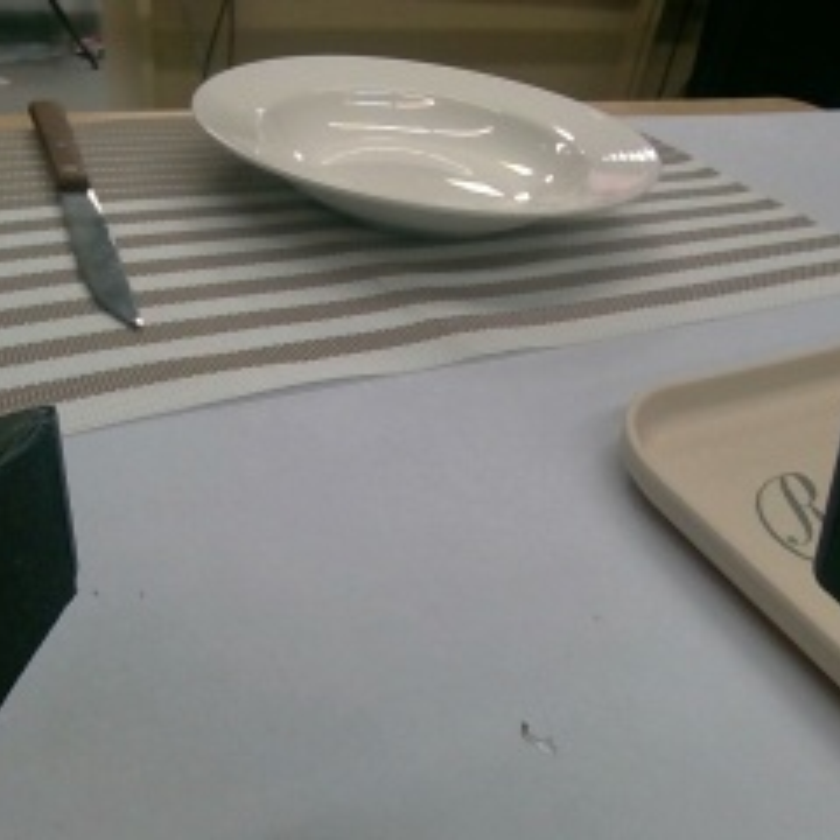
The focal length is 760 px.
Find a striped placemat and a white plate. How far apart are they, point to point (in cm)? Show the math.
Striped placemat: pixel (288, 299), depth ≈ 27.3 cm
White plate: pixel (439, 148), depth ≈ 39.8 cm
Difference across the image ≈ 11.9 cm
Depth difference = 39.8 - 27.3 = 12.5 cm
Total distance = √(difference across the image² + depth difference²) = √(11.9² + 12.5²) = 17.3 cm
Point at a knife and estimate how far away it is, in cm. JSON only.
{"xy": [99, 264], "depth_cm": 27.3}
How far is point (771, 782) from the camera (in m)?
0.147
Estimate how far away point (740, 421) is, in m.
0.239
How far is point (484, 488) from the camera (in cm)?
20.6
